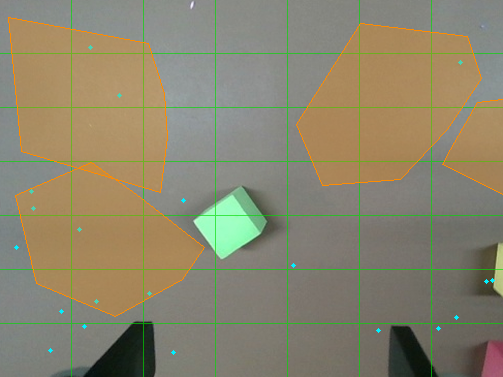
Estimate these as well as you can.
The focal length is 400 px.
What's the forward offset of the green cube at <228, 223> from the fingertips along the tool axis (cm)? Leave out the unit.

32.2

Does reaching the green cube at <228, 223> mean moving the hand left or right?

left

